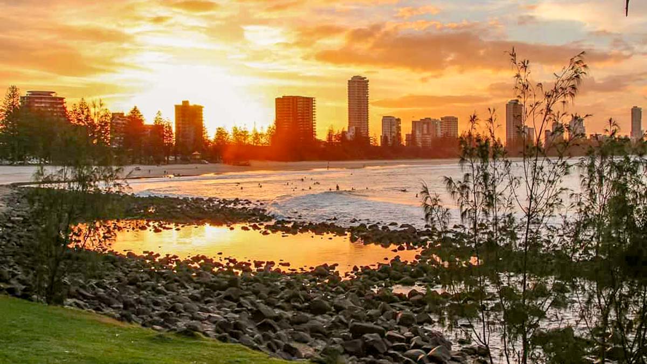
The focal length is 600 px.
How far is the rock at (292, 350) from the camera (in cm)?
1055.5
